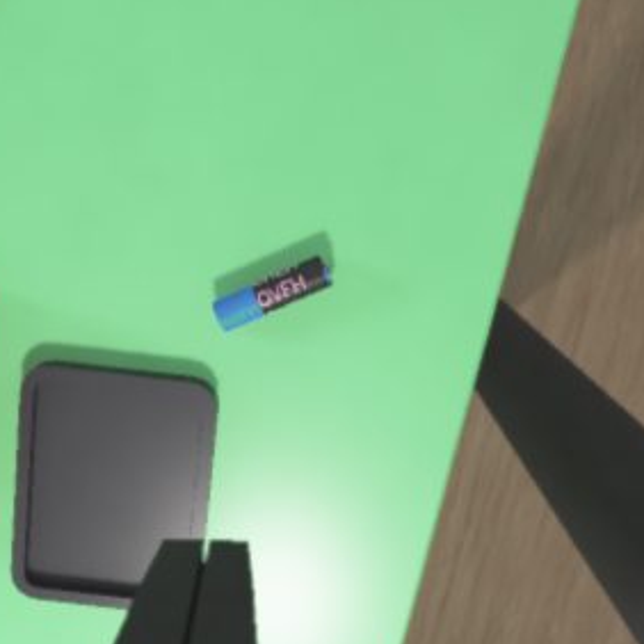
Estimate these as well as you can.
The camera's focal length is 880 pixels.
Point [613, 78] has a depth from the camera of 1146 mm.
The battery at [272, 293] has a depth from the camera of 362 mm.
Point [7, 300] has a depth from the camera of 375 mm.
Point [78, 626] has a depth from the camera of 410 mm.
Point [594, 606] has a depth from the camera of 1312 mm.
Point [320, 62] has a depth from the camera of 356 mm.
